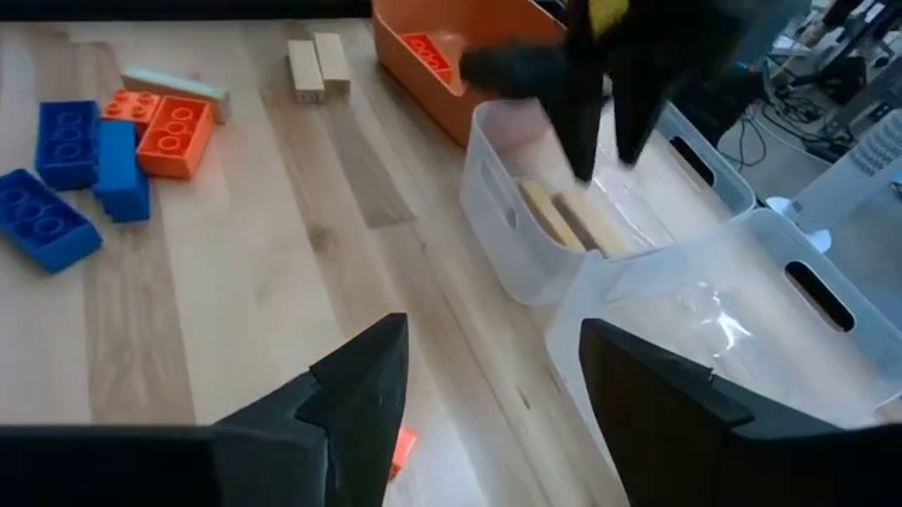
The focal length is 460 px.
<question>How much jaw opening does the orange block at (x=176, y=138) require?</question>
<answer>4cm</answer>
